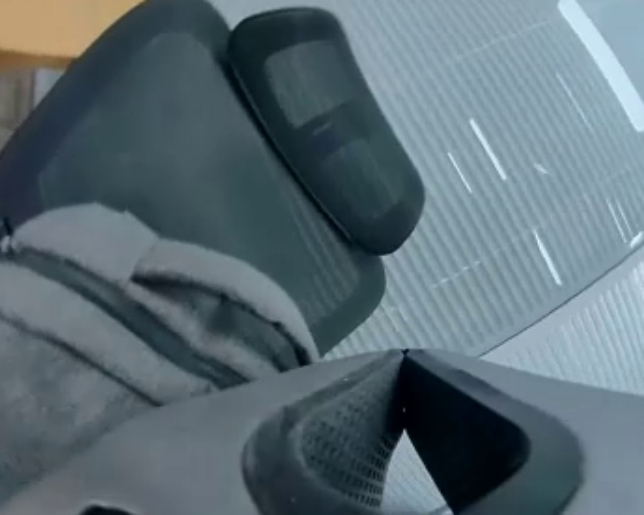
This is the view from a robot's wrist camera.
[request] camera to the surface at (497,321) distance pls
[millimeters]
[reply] 476 mm
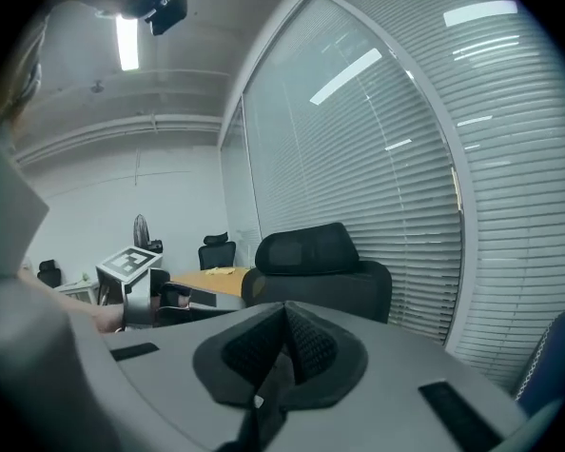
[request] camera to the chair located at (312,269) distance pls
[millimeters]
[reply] 456 mm
